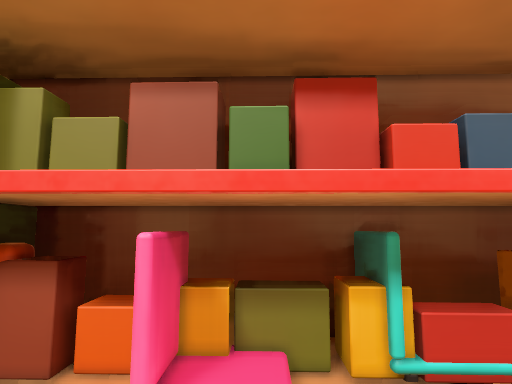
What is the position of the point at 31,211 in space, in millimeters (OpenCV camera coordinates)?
(-831, 72, 1154)

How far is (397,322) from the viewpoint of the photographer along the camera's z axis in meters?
0.88

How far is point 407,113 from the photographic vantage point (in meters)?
1.35

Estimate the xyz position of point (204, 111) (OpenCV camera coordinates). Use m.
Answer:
(-0.164, -0.257, 0.994)

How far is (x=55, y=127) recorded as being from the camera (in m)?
0.98

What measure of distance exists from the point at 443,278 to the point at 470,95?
79.1 cm

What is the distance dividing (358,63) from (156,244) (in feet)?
3.47

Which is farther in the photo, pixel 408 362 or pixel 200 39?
pixel 200 39

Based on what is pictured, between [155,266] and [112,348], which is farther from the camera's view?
[112,348]

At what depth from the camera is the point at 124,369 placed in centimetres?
91.8

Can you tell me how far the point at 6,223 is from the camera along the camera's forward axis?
3.420 ft

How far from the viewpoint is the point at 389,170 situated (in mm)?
691

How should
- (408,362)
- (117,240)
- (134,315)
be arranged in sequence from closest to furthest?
(134,315) → (408,362) → (117,240)

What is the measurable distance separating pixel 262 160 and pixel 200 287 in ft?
1.39

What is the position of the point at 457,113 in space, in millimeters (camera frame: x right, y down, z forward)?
(867, -338, 1343)

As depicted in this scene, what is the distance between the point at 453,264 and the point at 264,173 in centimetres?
103.1

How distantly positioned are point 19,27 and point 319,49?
103.3cm

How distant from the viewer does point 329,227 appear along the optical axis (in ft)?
4.27

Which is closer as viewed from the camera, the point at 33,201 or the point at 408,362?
the point at 408,362

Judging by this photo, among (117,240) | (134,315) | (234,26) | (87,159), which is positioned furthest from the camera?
(117,240)

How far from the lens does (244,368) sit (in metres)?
0.83

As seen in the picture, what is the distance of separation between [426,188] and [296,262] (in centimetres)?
70.6

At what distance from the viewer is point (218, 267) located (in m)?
1.30
